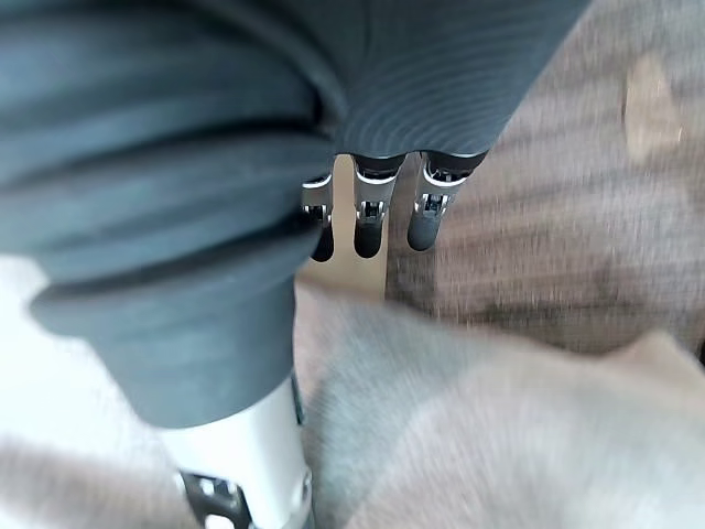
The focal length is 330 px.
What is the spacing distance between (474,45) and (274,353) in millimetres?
68

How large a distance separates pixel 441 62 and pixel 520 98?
3.0cm

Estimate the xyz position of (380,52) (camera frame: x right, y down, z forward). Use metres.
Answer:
(0.006, -0.039, 0.058)

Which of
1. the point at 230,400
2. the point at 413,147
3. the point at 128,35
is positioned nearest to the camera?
the point at 128,35

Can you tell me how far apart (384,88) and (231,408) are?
6.8cm

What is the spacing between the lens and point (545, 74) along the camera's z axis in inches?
13.57

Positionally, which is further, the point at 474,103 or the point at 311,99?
the point at 474,103

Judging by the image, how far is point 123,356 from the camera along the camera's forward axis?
2.10 inches

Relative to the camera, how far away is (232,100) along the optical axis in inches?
1.77

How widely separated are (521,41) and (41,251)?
0.087 meters

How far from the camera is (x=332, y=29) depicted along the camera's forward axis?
50mm

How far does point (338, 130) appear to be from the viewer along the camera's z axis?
0.073 meters

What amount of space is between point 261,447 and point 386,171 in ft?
0.344

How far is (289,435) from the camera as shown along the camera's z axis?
7.1 centimetres

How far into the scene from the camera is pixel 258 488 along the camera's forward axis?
68 millimetres

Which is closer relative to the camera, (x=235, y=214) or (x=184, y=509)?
(x=235, y=214)

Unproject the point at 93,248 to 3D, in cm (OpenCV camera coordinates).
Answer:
(-3.5, -0.4, 4.7)

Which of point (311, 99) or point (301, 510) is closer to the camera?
point (311, 99)

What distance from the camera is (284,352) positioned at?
0.066 metres

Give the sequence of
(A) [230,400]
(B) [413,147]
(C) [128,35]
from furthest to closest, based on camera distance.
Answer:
1. (B) [413,147]
2. (A) [230,400]
3. (C) [128,35]

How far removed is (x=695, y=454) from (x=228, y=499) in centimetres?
15.2

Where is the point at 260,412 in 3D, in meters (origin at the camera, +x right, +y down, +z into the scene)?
(-0.016, 0.026, 0.064)

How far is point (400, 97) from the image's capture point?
7.0 centimetres
